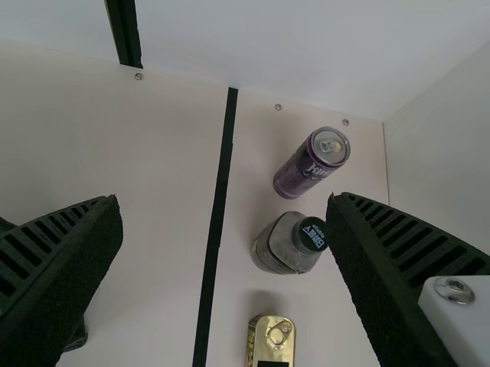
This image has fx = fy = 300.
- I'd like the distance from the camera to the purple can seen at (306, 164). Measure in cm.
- ~39.6 centimetres
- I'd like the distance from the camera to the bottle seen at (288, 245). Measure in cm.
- ~34.0 centimetres
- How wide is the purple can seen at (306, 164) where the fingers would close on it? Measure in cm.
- ~5.3 centimetres
